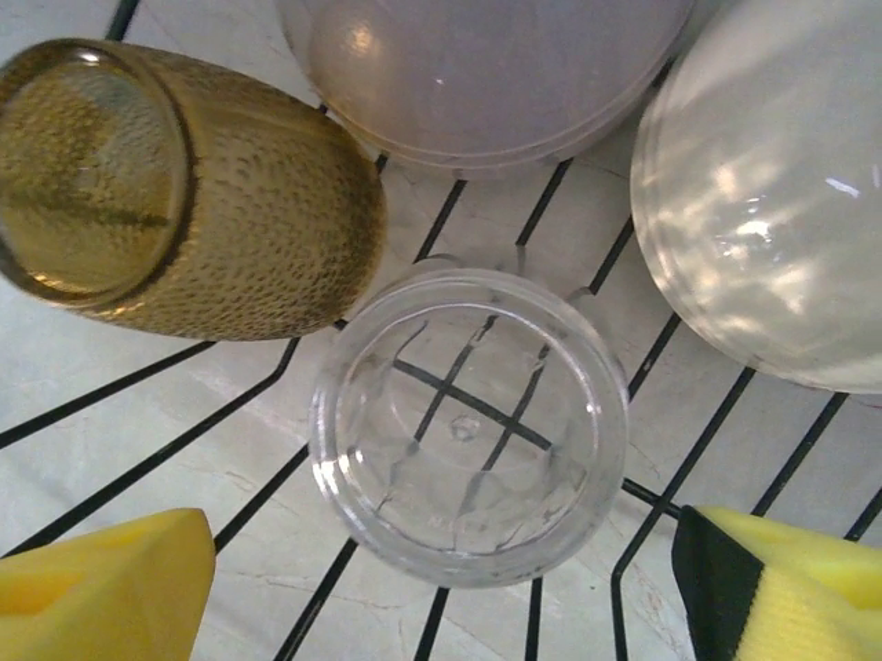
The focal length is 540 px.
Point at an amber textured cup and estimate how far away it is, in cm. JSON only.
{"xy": [182, 200], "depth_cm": 9.6}
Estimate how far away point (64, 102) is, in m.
0.10
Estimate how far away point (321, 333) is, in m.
0.20
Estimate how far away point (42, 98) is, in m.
0.10
